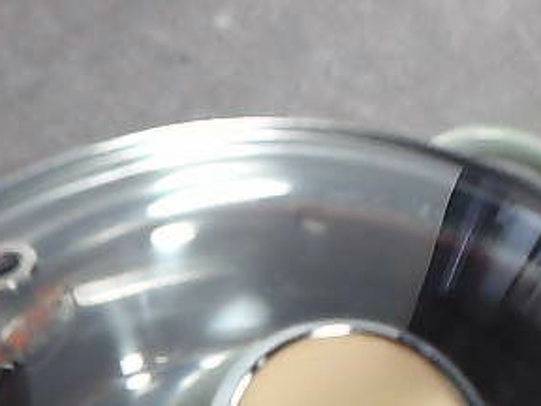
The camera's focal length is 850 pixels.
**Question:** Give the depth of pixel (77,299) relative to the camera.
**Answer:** about 8.8 in

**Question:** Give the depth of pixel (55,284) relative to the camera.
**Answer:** about 8.7 in

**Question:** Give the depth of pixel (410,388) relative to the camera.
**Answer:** about 5.5 in

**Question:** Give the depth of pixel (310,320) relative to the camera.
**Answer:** about 9.5 in

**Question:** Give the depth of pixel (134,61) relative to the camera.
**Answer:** about 18.1 in

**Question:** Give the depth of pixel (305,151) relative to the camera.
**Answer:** about 9.6 in

